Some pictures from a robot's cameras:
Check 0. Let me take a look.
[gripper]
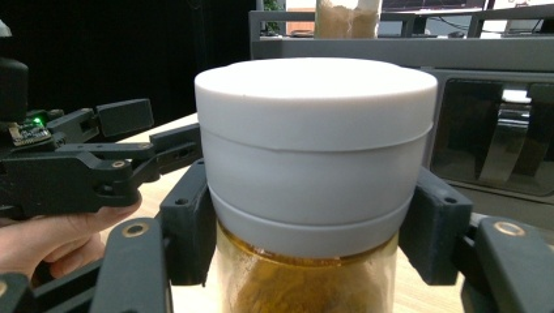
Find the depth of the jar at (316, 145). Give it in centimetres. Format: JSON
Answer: {"result_cm": 5.7}
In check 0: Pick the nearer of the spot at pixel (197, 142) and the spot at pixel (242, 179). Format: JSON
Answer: {"result": "spot at pixel (242, 179)"}
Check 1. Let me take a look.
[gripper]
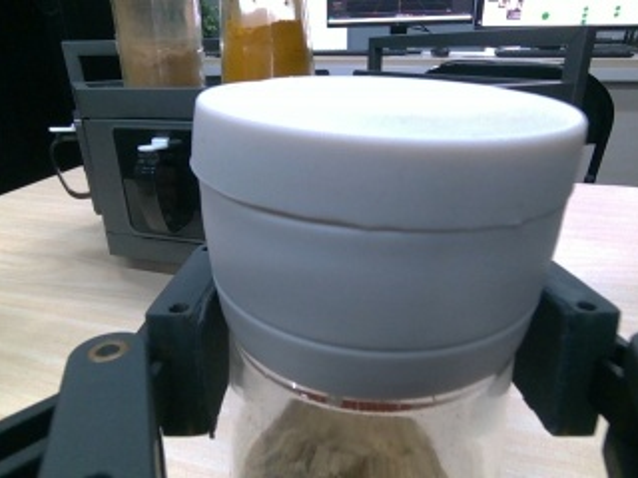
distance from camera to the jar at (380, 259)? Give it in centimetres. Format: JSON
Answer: {"result_cm": 5.6}
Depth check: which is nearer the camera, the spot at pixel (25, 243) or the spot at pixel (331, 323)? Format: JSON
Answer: {"result": "spot at pixel (331, 323)"}
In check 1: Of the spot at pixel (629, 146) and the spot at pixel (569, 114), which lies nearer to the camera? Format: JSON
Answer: {"result": "spot at pixel (569, 114)"}
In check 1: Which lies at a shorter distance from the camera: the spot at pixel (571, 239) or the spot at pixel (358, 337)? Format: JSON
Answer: {"result": "spot at pixel (358, 337)"}
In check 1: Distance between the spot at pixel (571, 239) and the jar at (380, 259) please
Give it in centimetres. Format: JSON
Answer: {"result_cm": 45.1}
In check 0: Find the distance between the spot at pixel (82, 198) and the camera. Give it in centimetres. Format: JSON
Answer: {"result_cm": 13.5}
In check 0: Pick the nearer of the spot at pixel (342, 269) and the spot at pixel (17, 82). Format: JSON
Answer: {"result": "spot at pixel (342, 269)"}
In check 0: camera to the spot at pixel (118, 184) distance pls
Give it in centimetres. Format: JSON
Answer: {"result_cm": 13.0}
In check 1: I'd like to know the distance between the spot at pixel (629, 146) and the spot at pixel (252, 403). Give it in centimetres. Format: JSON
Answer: {"result_cm": 179.0}
